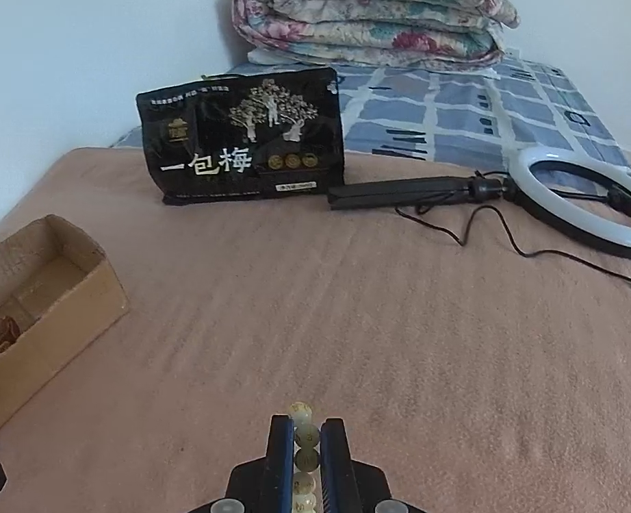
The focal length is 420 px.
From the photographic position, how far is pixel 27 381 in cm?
28.7

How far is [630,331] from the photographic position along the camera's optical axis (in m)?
0.317

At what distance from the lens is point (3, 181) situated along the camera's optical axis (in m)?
0.554

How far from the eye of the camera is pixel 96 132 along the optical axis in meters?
0.746

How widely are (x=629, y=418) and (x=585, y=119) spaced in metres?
0.826

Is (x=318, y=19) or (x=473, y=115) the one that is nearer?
(x=473, y=115)

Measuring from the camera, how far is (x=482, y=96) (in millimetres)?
868

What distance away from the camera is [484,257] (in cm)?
40.7

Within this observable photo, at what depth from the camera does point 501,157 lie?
0.611 metres

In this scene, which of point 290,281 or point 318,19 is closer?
point 290,281

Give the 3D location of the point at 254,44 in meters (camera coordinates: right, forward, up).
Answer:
(-0.165, 1.098, 0.616)

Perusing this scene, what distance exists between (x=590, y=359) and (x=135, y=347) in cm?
39.5

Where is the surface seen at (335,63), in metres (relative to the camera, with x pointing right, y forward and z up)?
(0.057, 1.078, 0.535)

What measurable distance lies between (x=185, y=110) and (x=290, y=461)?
1.483ft

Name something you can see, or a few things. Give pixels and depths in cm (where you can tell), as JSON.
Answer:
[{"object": "box", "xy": [70, 301], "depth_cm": 30.6}, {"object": "pale bead bracelet", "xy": [304, 492]}]

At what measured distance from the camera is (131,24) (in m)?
0.761

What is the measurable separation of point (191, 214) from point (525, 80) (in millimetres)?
1039

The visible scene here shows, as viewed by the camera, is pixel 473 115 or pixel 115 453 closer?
pixel 115 453
